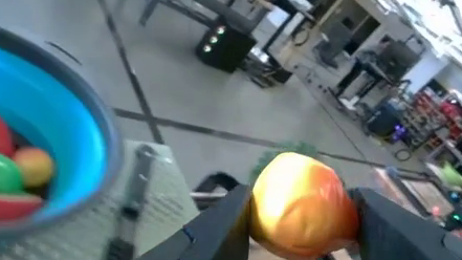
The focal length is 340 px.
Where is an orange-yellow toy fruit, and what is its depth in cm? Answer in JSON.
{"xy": [298, 208], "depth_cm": 8.4}
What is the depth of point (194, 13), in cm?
396.3
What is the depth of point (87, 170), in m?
0.264
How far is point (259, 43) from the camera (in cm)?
464.4
